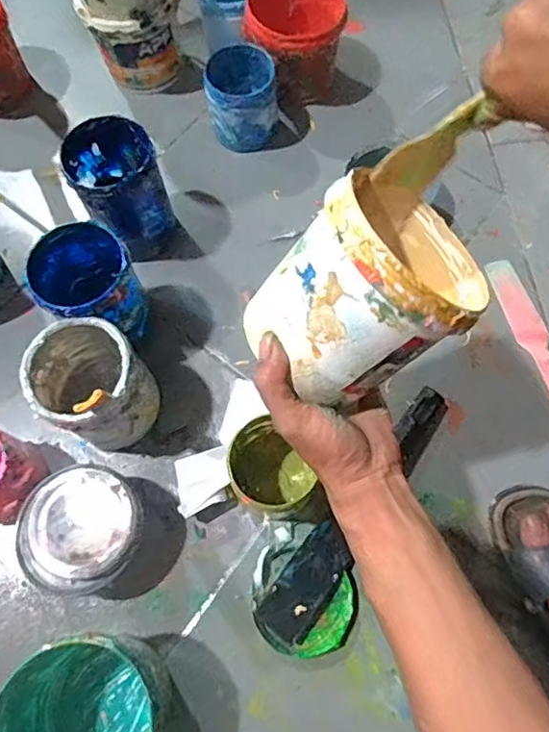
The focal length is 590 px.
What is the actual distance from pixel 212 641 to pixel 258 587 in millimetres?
65

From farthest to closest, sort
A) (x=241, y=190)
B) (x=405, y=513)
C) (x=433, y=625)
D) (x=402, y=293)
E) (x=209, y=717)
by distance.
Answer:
(x=241, y=190) → (x=209, y=717) → (x=405, y=513) → (x=433, y=625) → (x=402, y=293)

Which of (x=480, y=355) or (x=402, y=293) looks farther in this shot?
(x=480, y=355)

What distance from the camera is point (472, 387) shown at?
2.155 ft

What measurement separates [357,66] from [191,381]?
512mm

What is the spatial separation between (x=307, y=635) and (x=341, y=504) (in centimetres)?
24.8

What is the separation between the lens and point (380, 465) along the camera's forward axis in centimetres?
40.6

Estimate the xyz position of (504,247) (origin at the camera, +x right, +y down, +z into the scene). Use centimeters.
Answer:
(29.0, -14.9, 71.8)

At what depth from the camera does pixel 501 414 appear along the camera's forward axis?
0.65m

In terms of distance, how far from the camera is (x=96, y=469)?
1.874 ft

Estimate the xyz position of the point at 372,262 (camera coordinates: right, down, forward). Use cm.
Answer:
(5.5, -5.8, 32.3)

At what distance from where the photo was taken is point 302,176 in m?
0.76

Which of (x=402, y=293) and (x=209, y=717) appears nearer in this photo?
(x=402, y=293)

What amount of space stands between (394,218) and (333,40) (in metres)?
0.43

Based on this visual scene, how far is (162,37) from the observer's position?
72.0cm

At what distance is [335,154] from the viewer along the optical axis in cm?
77.1

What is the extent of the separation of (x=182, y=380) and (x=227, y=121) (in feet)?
1.08

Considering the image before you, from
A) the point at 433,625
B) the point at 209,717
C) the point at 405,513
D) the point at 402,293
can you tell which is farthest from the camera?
the point at 209,717

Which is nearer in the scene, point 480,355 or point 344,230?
point 344,230

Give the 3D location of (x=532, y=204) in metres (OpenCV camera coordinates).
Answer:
(0.338, -0.211, 0.739)

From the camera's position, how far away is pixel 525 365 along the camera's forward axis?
66.5 centimetres

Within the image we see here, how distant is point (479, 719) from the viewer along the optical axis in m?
0.33

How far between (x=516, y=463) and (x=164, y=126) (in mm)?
616
